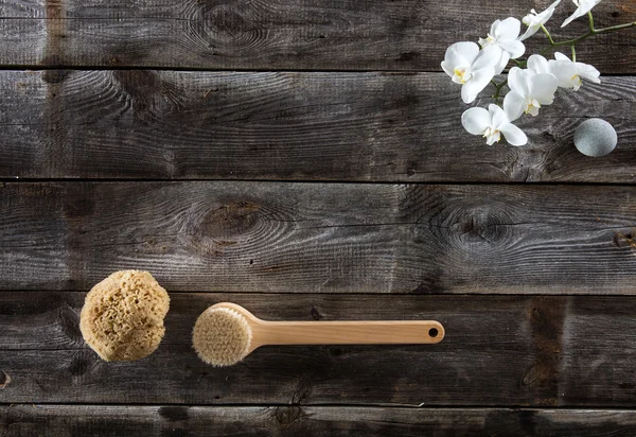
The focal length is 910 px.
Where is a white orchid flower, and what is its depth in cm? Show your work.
Position in the image: (492, 125)
Opposite edges: (462, 114), (527, 138)
Apparent span = √((527 - 462)² + (138 - 114)²) = 69 px
True span ≈ 9.3 cm
Depth = focal length · true span / apparent span = 910 · 9.3 / 69 = 122.7 cm
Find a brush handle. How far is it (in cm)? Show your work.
Position in the image: (348, 333)
Opposite edges: (252, 333), (443, 331)
Apparent span = √((443 - 252)² + (333 - 331)²) = 191 px
True span ≈ 27.1 cm
Depth = focal length · true span / apparent span = 910 · 27.1 / 191 = 129.1 cm
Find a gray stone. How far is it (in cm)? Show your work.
Position in the image: (595, 137)
Opposite edges: (575, 136), (617, 139)
Apparent span = √((617 - 575)² + (139 - 136)²) = 42 px
True span ≈ 6.0 cm
Depth = focal length · true span / apparent span = 910 · 6.0 / 42 = 130.0 cm
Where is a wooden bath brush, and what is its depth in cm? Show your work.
Position in the image: (253, 332)
Opposite edges: (192, 334), (442, 330)
Apparent span = √((442 - 192)² + (334 - 330)²) = 250 px
True span ≈ 35.5 cm
Depth = focal length · true span / apparent span = 910 · 35.5 / 250 = 129.2 cm
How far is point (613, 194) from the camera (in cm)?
133.4
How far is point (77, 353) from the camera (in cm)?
133.2
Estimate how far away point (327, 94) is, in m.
1.325
